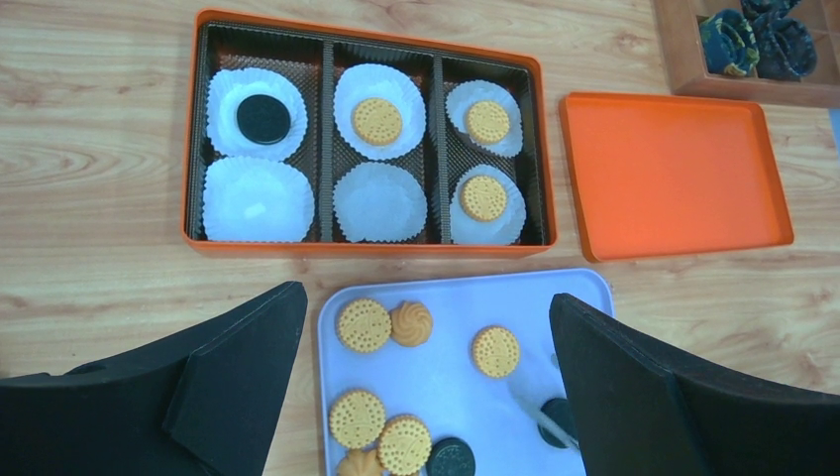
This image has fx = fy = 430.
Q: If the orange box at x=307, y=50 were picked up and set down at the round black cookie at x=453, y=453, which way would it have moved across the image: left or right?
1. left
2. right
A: 2.
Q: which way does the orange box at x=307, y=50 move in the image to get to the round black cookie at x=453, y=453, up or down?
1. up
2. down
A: 2.
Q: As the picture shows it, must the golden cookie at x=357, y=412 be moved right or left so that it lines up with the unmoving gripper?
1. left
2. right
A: 2.
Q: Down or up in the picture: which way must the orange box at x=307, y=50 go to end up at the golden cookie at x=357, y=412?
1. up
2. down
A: 2.
